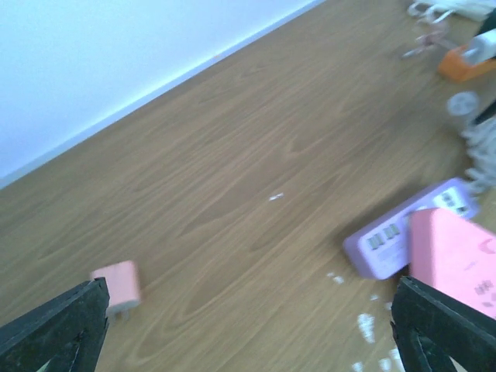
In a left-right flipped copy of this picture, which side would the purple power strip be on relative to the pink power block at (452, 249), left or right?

right

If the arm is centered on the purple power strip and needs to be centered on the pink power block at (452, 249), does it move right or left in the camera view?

right

